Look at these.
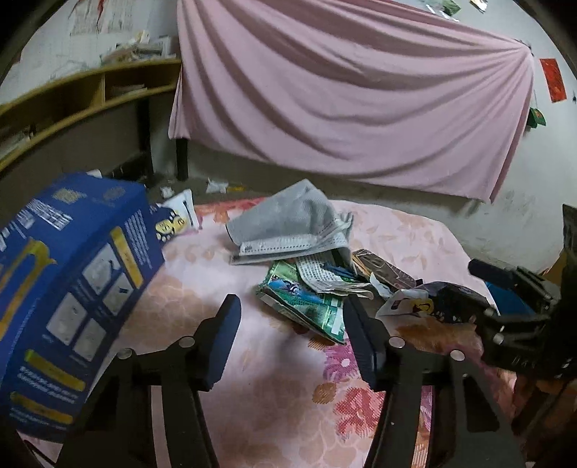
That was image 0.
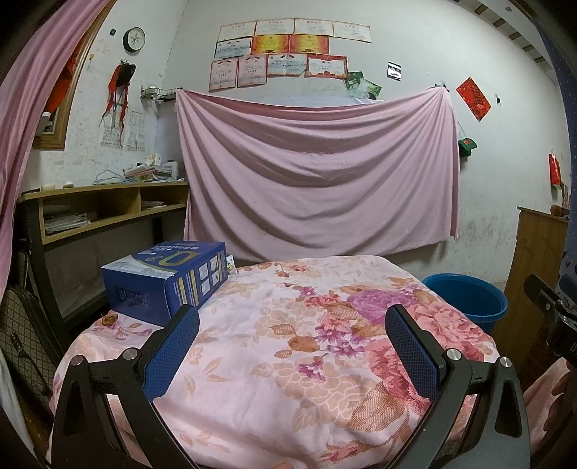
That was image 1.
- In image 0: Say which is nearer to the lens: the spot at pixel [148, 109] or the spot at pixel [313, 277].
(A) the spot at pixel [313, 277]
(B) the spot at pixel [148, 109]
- (A)
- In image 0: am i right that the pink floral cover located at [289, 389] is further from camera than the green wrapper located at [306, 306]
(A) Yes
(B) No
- (B)
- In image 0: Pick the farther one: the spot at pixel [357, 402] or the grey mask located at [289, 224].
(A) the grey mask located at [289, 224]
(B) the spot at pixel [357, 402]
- (A)
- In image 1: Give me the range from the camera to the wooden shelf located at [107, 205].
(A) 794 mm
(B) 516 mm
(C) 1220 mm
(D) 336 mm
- (A)
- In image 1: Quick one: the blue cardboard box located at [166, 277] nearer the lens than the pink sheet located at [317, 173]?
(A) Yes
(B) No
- (A)
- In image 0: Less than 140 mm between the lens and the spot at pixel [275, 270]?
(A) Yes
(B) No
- (B)
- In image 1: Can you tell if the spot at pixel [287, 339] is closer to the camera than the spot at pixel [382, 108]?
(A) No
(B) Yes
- (B)
